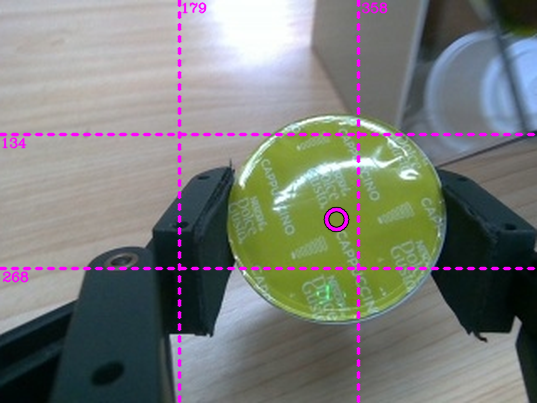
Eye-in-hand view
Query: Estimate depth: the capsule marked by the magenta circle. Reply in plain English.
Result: The capsule marked by the magenta circle sits about 8.2cm away.
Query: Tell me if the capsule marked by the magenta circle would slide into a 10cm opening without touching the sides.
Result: Yes.
